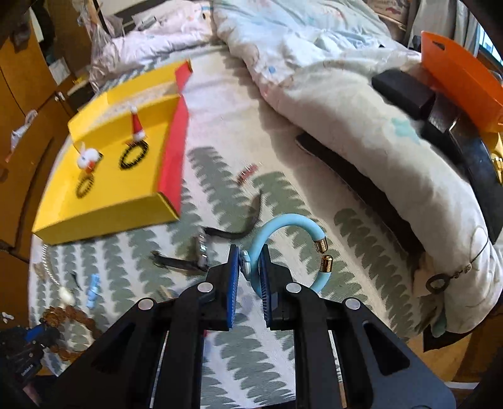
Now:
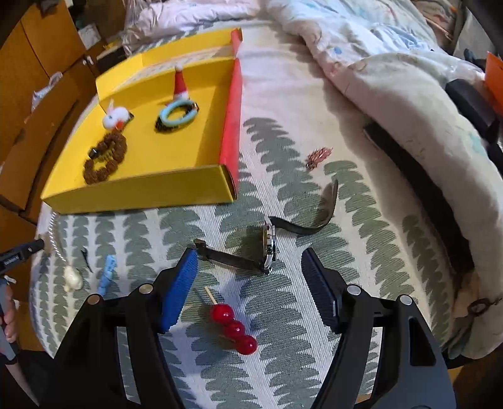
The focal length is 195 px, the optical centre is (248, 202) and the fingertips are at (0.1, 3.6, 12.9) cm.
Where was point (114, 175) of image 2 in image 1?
[89, 207]
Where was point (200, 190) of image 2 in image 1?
[151, 214]
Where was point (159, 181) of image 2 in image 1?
[120, 209]
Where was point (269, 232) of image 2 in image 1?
[201, 239]
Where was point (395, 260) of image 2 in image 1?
[329, 251]
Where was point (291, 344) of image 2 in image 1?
[244, 343]
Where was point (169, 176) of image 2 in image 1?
[127, 204]
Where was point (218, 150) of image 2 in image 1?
[159, 181]
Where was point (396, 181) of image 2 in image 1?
[328, 180]
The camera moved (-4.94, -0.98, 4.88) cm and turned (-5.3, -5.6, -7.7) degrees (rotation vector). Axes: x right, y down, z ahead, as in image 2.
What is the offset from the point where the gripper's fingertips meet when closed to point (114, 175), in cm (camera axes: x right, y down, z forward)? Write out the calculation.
Same point in image 1: (89, 207)
Lens distortion: too large to triangulate
Depth ≈ 23.1 cm
Right of the camera ≈ -19.3 cm
Down from the camera ≈ -3.9 cm
From the fingertips = (right, down, depth) - fingertips = (-19.3, -3.9, 23.1) - (0.1, 3.6, 12.9) = (-19.4, -7.5, 10.2) cm
Would closing now pinch that exact spot? no
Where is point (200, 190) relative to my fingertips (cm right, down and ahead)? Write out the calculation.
Same point in image 1: (151, 214)
Lens distortion: too large to triangulate
Depth ≈ 16.9 cm
Right of the camera = (x - centre x) · depth / focal length = (200 - 248) · 16.9 / 195 = -4.2 cm
Down from the camera = (y - centre y) · depth / focal length = (190 - 202) · 16.9 / 195 = -1.0 cm
From the fingertips = (right, down, depth) - fingertips = (-4.2, -1.0, 16.9) - (0.1, 3.6, 12.9) = (-4.3, -4.6, 4.0) cm
Would closing now pinch that exact spot? no
